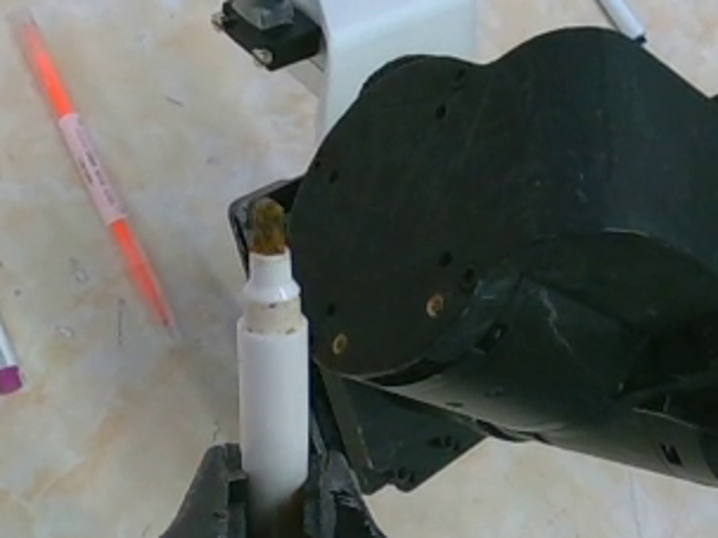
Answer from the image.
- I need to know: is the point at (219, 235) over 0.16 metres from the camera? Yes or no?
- yes
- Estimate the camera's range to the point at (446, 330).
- 0.137 metres
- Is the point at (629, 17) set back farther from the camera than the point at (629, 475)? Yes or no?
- yes
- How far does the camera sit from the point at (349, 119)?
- 0.169 metres
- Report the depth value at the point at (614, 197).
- 0.129 metres
